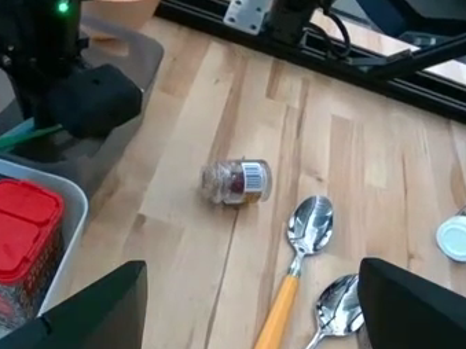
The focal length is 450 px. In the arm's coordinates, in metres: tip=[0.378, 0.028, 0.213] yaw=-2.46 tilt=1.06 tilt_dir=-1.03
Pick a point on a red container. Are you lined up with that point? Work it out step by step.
Red container: pixel (6, 246)
Where the gripper would land if lowered vertically: below the image
Gap right in the image ~ -0.098 m
Gap up in the image ~ 0.086 m
Image right, in the arm's axes = (cos(yaw), sin(yaw)) = (cos(-2.46), sin(-2.46)) = (-0.777, -0.630)
Image up, in the arm's axes = (-sin(yaw), cos(yaw)) = (0.630, -0.777)
Move = gap right * image right + gap up * image up = -0.098 * (-0.777, -0.630) + 0.086 * (0.630, -0.777) = (0.130, -0.005) m
Target = tip + move = (0.378, 0.028) + (0.130, -0.005) = (0.508, 0.023) m
Distance to move = sqrt(0.130**2 + (-0.005)**2) = 0.130 m
Lined up (within 0.02 m)? 0.130 >= 0.02, so no
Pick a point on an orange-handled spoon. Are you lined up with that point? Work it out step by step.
Orange-handled spoon: pixel (287, 286)
Where the gripper would land if lowered vertically: below the image
Gap right in the image ~ 0.108 m
Gap up in the image ~ 0.129 m
Image right, in the arm's axes = (cos(yaw), sin(yaw)) = (cos(-2.46), sin(-2.46)) = (-0.777, -0.630)
Image up, in the arm's axes = (-sin(yaw), cos(yaw)) = (0.630, -0.777)
Move = gap right * image right + gap up * image up = 0.108 * (-0.777, -0.630) + 0.129 * (0.630, -0.777) = (-0.003, -0.168) m
Target = tip + move = (0.378, 0.028) + (-0.003, -0.168) = (0.375, -0.140) m
Distance to move = sqrt((-0.003)**2 + (-0.168)**2) = 0.168 m
Lined up (within 0.02 m)? 0.168 >= 0.02, so no
